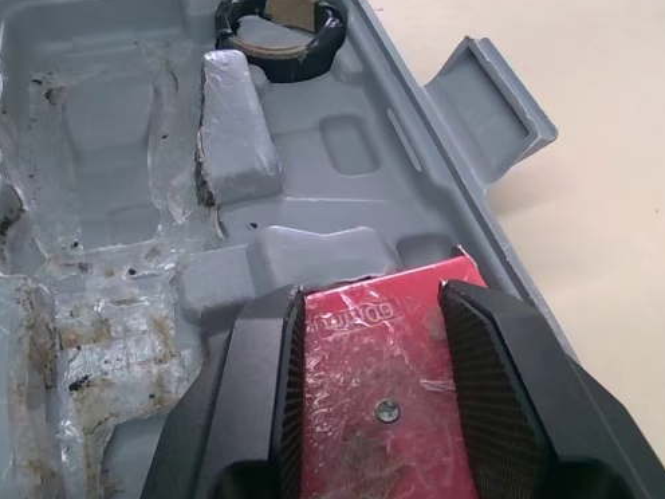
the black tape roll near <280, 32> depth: 183 mm
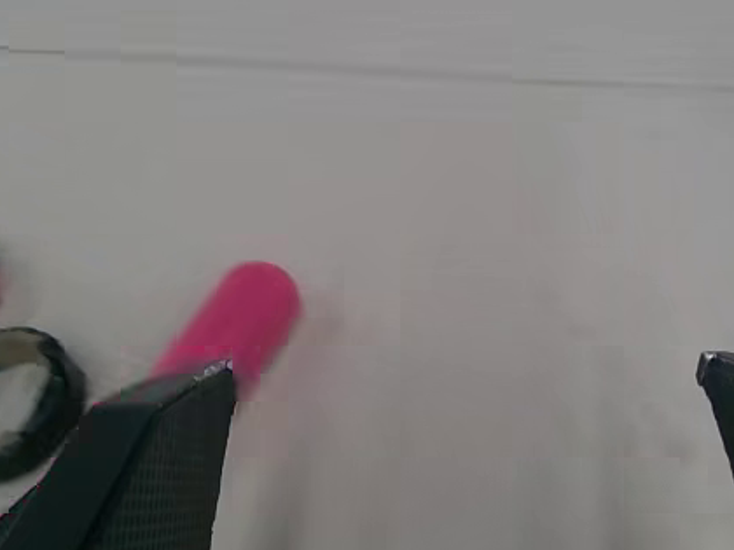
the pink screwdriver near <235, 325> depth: 185 mm
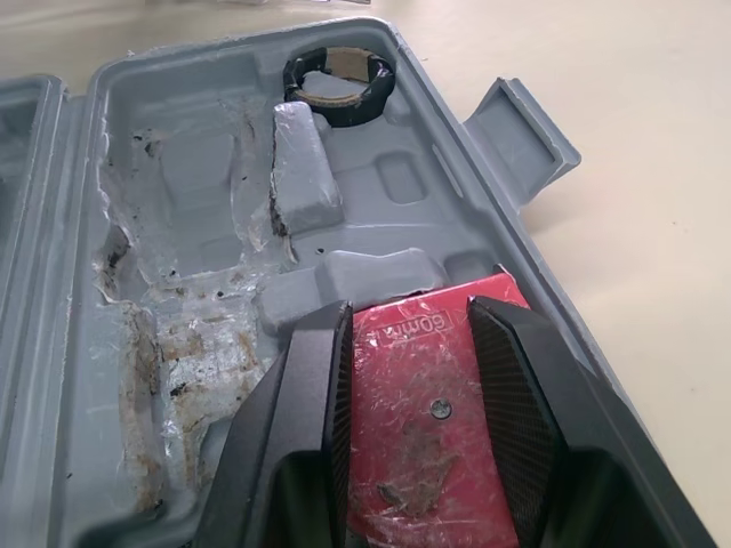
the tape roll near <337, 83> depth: 180 mm
